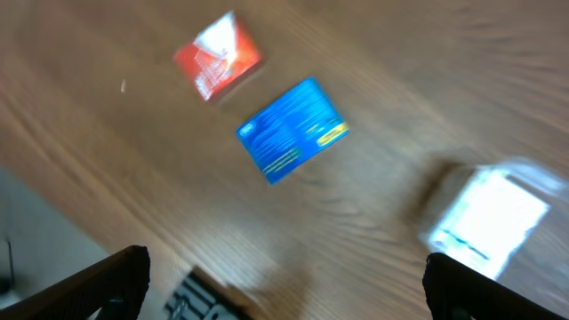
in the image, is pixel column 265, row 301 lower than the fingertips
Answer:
Yes.
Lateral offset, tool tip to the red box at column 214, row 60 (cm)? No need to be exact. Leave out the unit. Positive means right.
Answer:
-9
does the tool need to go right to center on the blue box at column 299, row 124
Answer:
Yes.
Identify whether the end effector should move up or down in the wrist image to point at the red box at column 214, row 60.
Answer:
up
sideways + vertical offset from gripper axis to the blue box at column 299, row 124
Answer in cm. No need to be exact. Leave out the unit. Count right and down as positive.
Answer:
(2, 4)
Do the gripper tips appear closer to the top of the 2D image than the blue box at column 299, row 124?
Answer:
No.
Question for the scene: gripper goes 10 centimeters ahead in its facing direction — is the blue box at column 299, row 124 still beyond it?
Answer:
Yes.
